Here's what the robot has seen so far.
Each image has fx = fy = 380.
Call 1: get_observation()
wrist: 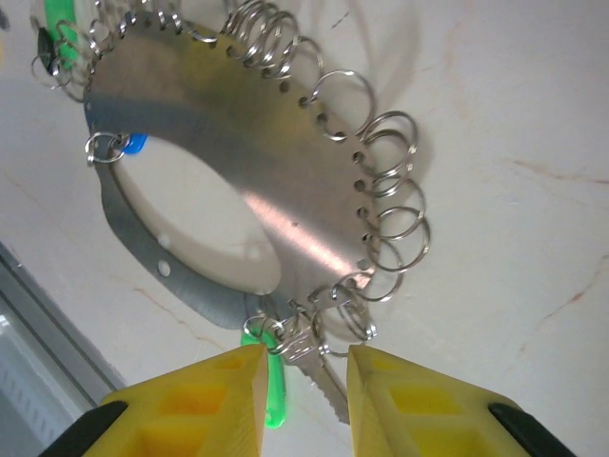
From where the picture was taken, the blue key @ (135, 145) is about 0.184 m away.
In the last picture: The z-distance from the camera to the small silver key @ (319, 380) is 0.158 m.
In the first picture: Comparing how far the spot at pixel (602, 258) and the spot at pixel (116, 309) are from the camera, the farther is the spot at pixel (116, 309).
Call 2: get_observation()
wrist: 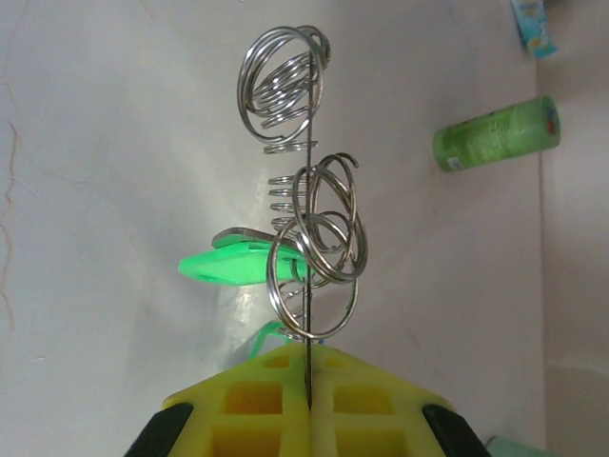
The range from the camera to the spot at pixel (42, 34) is 0.190 m.
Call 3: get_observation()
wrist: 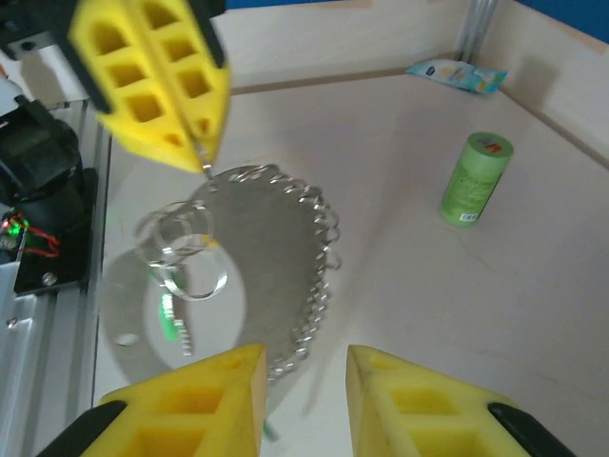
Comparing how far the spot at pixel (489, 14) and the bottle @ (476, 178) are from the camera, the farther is the spot at pixel (489, 14).
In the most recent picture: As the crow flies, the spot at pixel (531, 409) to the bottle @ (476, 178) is 0.229 m.
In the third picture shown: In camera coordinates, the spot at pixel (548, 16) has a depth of 0.628 m.
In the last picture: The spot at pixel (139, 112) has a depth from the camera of 0.133 m.
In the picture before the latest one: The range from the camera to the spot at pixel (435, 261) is 0.386 m.
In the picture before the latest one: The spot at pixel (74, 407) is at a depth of 0.182 m.
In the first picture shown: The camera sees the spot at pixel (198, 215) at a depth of 0.173 m.
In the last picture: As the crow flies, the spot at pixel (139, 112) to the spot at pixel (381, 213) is 0.380 m.
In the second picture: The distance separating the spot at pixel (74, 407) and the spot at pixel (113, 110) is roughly 0.156 m.
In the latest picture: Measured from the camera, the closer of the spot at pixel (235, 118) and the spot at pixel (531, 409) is the spot at pixel (531, 409).
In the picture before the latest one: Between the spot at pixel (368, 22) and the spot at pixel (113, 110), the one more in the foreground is the spot at pixel (113, 110).
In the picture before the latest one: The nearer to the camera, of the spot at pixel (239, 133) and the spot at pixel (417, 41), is the spot at pixel (239, 133).
